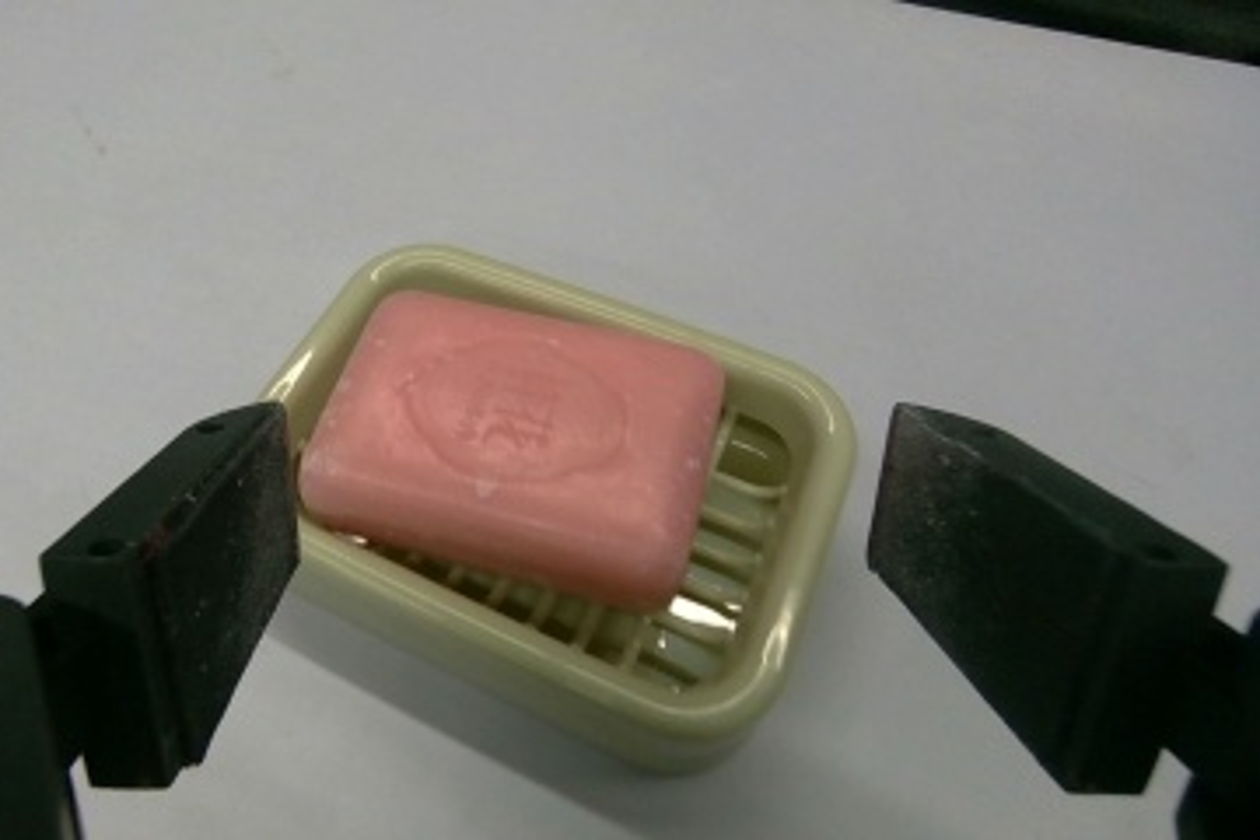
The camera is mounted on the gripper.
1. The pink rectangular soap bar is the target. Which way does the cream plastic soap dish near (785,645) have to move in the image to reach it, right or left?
left
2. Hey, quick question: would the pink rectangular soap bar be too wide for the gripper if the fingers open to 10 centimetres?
no
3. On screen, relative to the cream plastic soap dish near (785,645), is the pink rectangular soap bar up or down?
up
